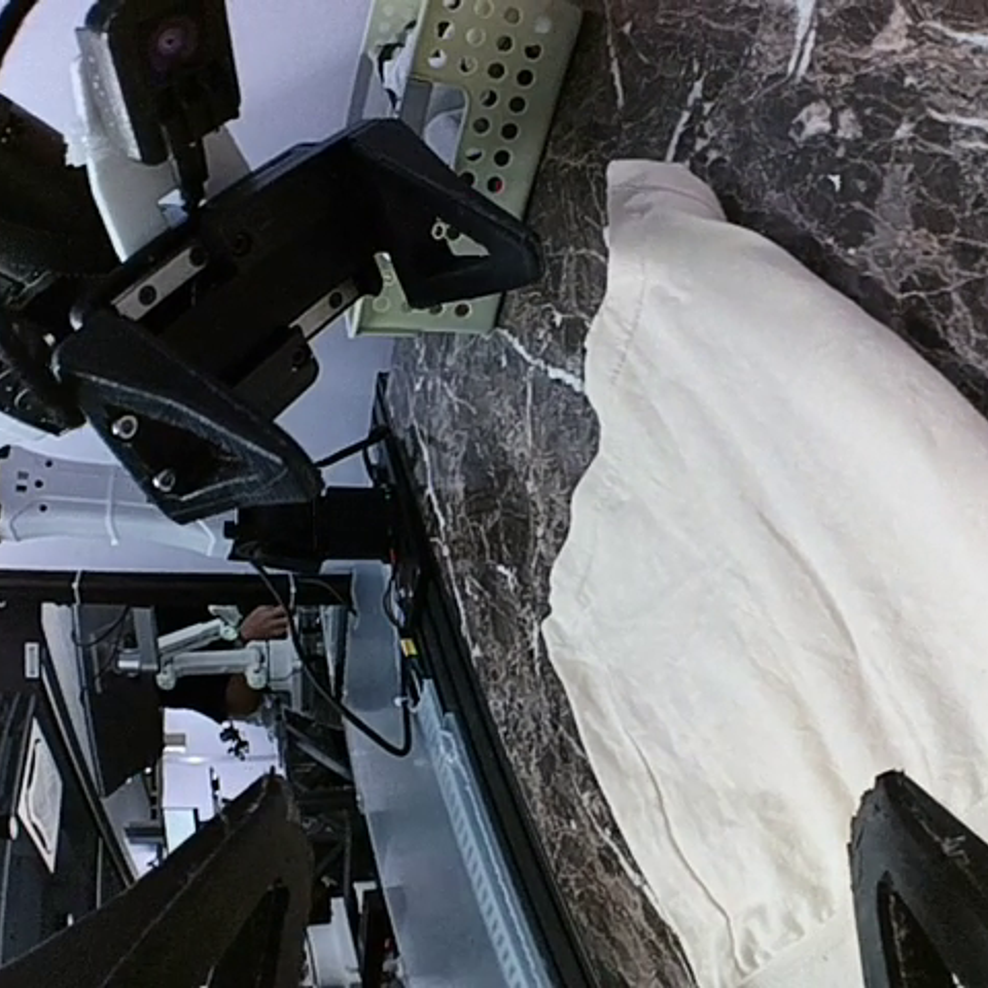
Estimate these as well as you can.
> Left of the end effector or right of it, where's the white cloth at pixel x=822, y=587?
Right.
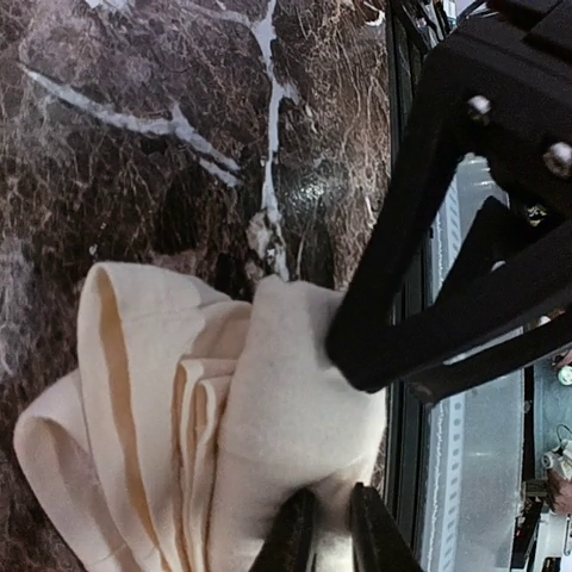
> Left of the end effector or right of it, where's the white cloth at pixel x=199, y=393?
Left.
